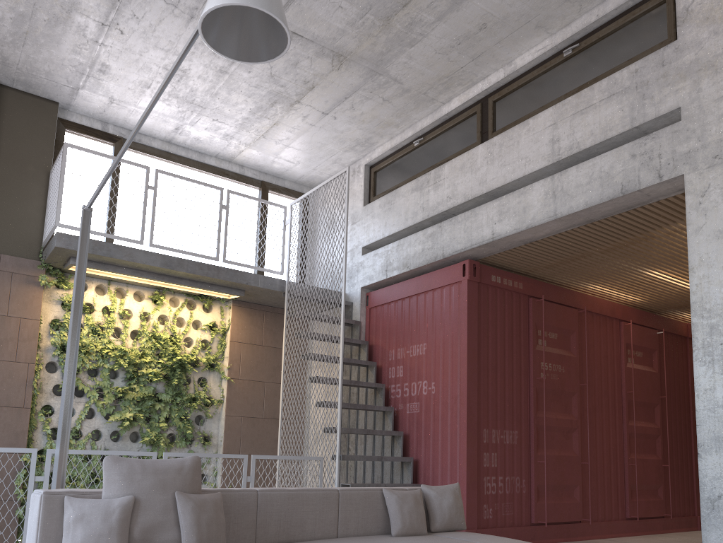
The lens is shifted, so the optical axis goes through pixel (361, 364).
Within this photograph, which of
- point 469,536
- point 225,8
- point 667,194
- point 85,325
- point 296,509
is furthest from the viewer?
point 85,325

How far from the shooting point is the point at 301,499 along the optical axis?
4.11 meters

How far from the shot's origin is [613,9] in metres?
5.48

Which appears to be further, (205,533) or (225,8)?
(205,533)

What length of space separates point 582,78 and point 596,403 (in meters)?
3.95

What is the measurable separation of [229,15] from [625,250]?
503cm

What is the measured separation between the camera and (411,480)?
6.99 m

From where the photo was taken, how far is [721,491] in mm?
4306

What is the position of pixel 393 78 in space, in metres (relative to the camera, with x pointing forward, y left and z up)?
(6.78, -0.35, 3.14)

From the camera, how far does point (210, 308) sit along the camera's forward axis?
8514 millimetres

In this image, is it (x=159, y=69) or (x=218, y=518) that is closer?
(x=218, y=518)

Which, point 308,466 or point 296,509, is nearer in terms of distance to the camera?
point 296,509

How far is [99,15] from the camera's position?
5.95 meters

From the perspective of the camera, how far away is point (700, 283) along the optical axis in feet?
15.0

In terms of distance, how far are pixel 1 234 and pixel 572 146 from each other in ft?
20.1

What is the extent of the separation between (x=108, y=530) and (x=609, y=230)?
16.9ft

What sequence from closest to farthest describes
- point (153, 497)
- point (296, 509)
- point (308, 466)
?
point (153, 497), point (296, 509), point (308, 466)

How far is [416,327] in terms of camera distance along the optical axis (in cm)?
742

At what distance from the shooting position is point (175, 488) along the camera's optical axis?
3455 mm

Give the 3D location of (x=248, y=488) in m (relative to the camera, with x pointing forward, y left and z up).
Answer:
(3.93, 0.72, -0.79)

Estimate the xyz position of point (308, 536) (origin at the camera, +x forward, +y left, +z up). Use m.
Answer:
(4.11, 0.35, -1.14)

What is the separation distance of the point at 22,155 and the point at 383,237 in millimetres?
4351

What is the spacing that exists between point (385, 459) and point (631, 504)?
3.61 meters
